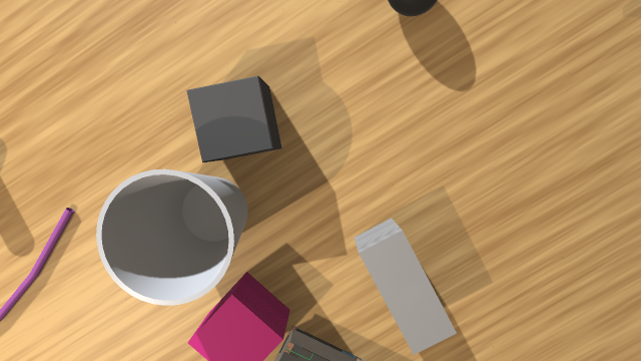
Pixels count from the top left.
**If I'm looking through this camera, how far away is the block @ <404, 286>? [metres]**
Relative to the camera, the block @ <404, 286> sits at a depth of 0.262 metres.

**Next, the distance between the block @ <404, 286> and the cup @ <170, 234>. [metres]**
The direct distance between the block @ <404, 286> and the cup @ <170, 234> works out to 0.175 metres.

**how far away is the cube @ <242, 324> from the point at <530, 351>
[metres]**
Straight-line distance, the point at <530, 351> to the cube @ <242, 324>: 0.238 metres.

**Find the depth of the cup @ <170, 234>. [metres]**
The depth of the cup @ <170, 234> is 0.280 metres.

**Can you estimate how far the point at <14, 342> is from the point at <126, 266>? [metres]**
The point at <126, 266> and the point at <14, 342> sit about 0.192 metres from each other.

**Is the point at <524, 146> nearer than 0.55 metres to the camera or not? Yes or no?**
yes

